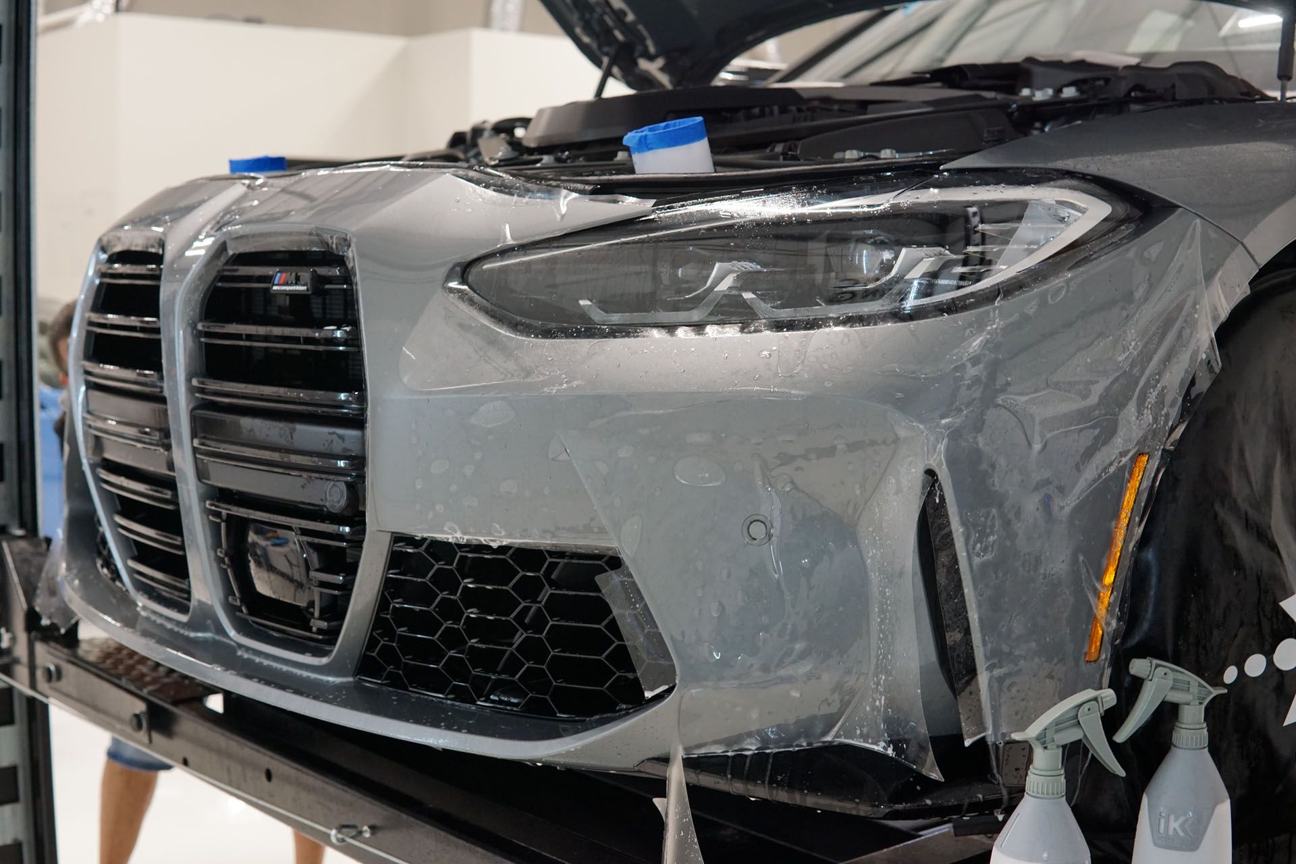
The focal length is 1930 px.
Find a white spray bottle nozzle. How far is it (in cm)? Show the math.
Location: (1064, 734)
Edge pixels: (1027, 793), (1108, 690)
Size in the image = √((1108 - 1027)² + (793 - 690)²) = 131 px
Physical size ≈ 11.2 cm
Distance = focal length · physical size / size in the image = 1930 · 11.2 / 131 = 165.0 cm
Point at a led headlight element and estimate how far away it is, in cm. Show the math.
Location: (796, 254)
Edge pixels: (470, 285), (1118, 223)
Size in the image = √((1118 - 470)² + (285 - 223)²) = 651 px
Physical size ≈ 58.1 cm
Distance = focal length · physical size / size in the image = 1930 · 58.1 / 651 = 172.2 cm
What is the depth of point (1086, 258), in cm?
166.4
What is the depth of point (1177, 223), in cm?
169.5
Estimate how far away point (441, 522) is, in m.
1.797
